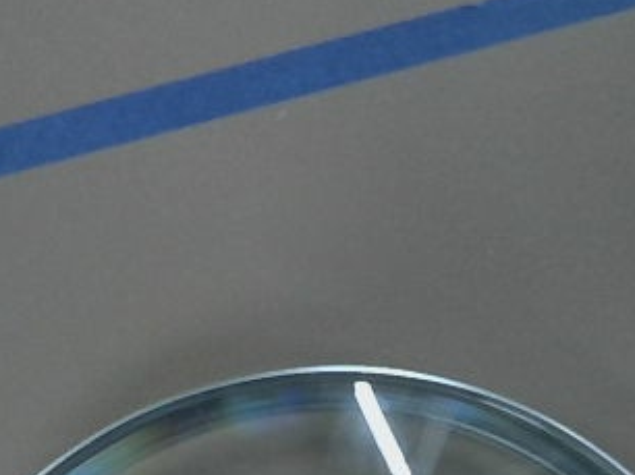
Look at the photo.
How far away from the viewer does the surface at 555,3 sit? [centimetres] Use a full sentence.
The z-distance from the camera to the surface at 555,3 is 21.1cm.

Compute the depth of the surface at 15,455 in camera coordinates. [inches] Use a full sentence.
The range from the camera to the surface at 15,455 is 7.6in.

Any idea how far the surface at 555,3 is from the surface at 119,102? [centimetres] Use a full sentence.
The distance of the surface at 555,3 from the surface at 119,102 is about 9.5cm.

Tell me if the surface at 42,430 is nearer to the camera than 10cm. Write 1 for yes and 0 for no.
0

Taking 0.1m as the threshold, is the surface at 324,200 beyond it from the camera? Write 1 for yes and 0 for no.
1

